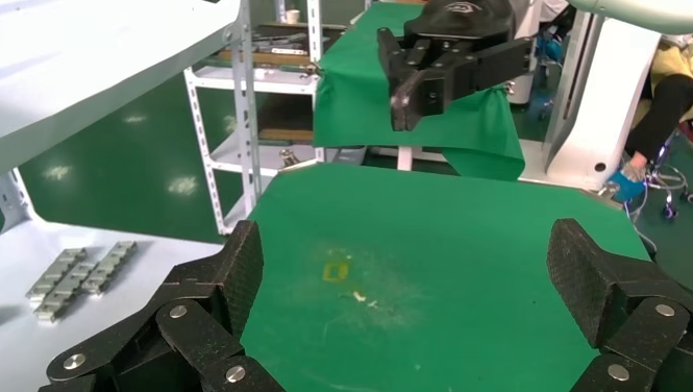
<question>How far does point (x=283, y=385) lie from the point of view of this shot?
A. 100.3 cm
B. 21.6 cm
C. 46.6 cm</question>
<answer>C</answer>
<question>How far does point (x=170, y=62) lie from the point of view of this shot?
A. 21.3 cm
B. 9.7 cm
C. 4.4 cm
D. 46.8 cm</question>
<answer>D</answer>
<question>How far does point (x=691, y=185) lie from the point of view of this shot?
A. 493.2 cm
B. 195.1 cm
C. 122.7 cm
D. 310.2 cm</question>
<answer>D</answer>
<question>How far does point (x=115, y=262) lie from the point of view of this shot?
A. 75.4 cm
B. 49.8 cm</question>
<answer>A</answer>
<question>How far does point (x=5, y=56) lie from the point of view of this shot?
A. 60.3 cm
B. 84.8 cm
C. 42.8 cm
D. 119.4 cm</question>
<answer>C</answer>
